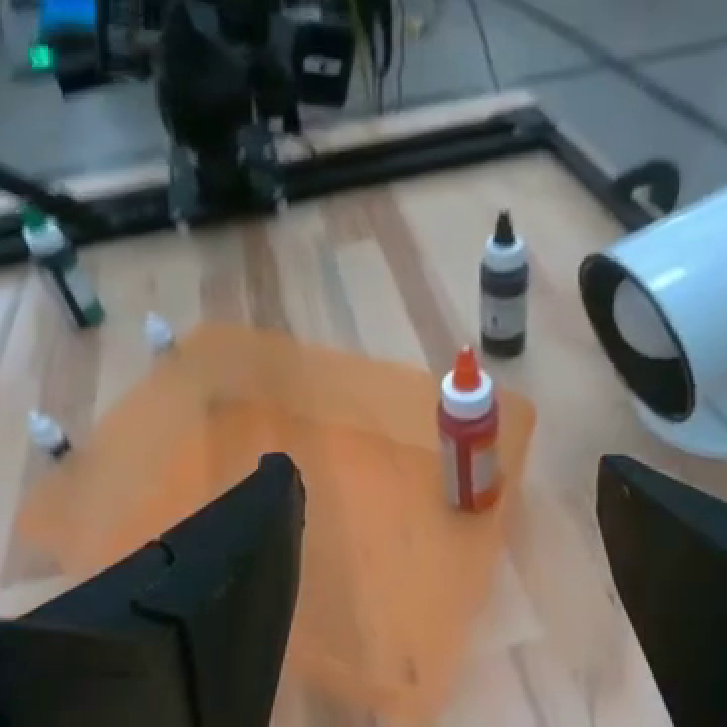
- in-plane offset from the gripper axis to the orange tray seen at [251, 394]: left 11.7 centimeters / down 14.0 centimeters
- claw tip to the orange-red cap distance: 23.9 centimeters
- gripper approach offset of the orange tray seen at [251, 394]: 36.5 centimeters
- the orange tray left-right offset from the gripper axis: left 11.7 centimeters
